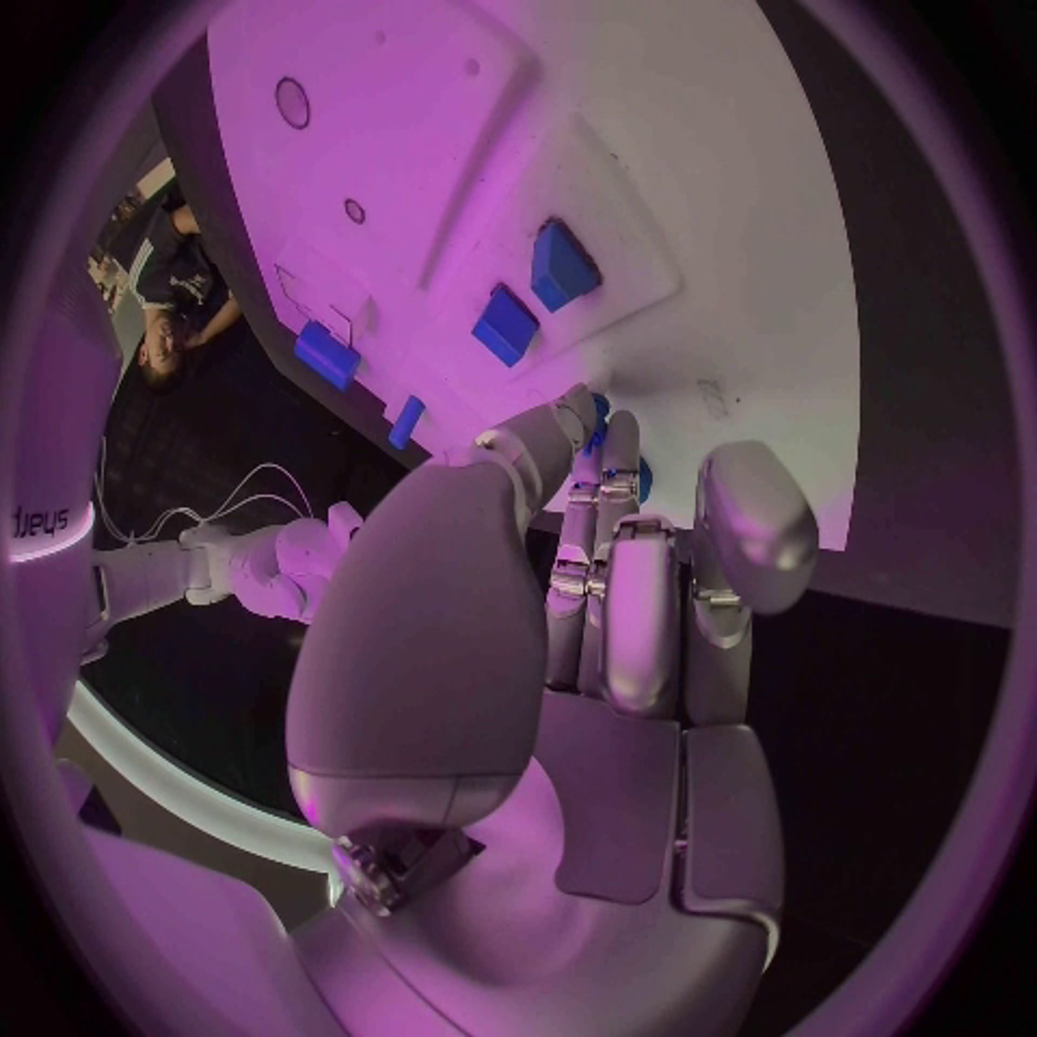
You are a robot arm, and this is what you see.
Prompt: I need the width of the blue block at x=506, y=325. (in millimeters)
Response: approx. 19 millimetres

Prompt: what is distance of the blue block at x=506, y=325 to the camera
(in millimeters)
Response: approx. 101 millimetres

